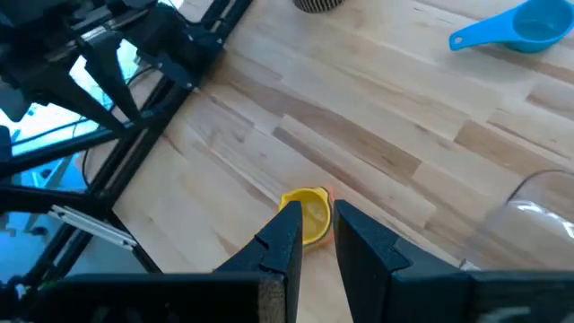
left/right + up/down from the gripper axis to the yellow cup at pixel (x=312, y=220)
right by 1.6 cm / down by 16.0 cm
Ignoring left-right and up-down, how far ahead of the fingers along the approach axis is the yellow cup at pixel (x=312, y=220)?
25.3 cm
